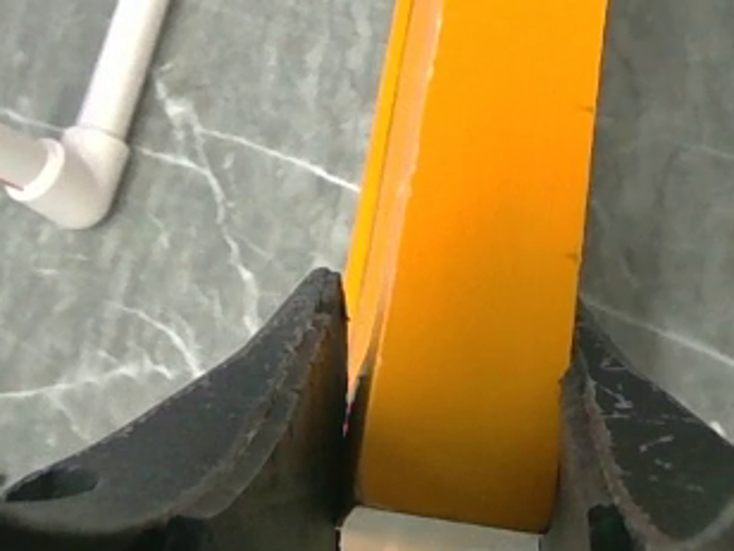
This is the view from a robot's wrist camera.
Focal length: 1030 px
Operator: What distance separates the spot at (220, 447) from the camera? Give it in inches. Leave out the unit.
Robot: 3.5
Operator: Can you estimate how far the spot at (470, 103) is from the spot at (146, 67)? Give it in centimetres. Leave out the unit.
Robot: 48.1
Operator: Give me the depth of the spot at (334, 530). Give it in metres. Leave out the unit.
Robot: 0.118
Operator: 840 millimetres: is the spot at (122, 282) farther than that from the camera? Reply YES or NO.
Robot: NO.
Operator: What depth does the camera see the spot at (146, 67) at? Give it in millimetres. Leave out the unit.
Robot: 567
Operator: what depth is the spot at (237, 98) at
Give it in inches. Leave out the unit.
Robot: 21.2
